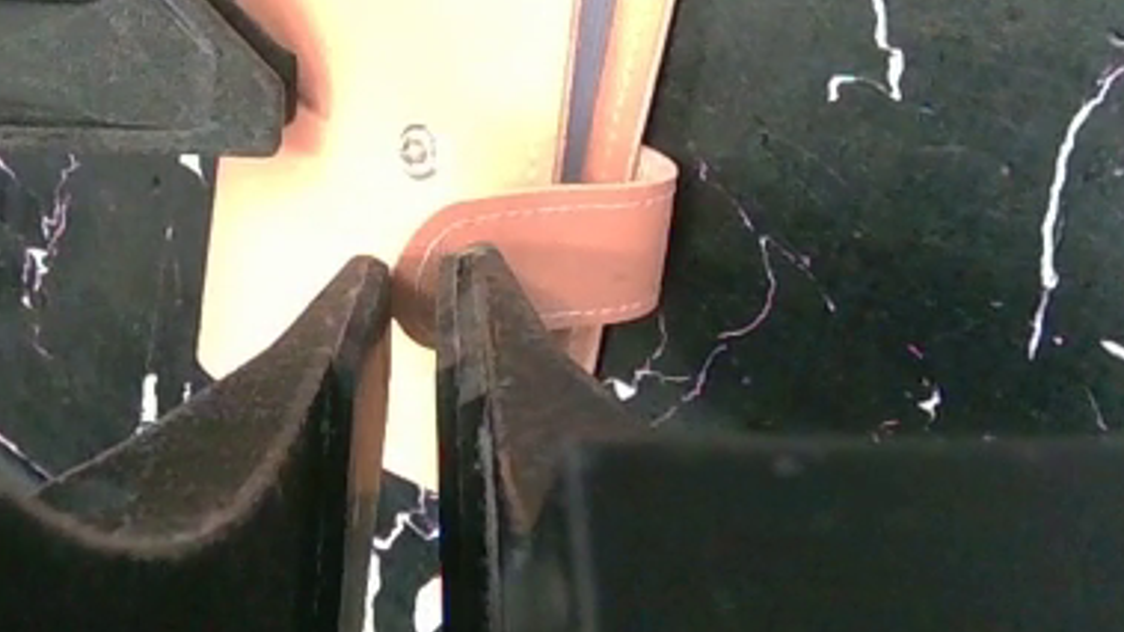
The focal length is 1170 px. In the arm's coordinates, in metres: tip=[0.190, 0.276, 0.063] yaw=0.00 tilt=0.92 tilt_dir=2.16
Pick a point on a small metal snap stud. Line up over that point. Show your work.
Small metal snap stud: pixel (416, 140)
Spot straight below the gripper: (436, 267)
Gap right in the image ~ -0.023 m
Gap up in the image ~ 0.012 m
Image right, in the arm's axes = (cos(yaw), sin(yaw)) = (cos(0.00), sin(0.00)) = (1.000, 0.000)
Image up, in the arm's axes = (-sin(yaw), cos(yaw)) = (0.000, 1.000)
Move = gap right * image right + gap up * image up = -0.023 * (1.000, 0.000) + 0.012 * (0.000, 1.000) = (-0.023, 0.012) m
Target = tip + move = (0.190, 0.276) + (-0.023, 0.012) = (0.167, 0.288) m
Length of the move = sqrt((-0.023)**2 + 0.012**2) = 0.026 m
Lined up before moving (within 0.02 m)? 0.026 >= 0.02, so no
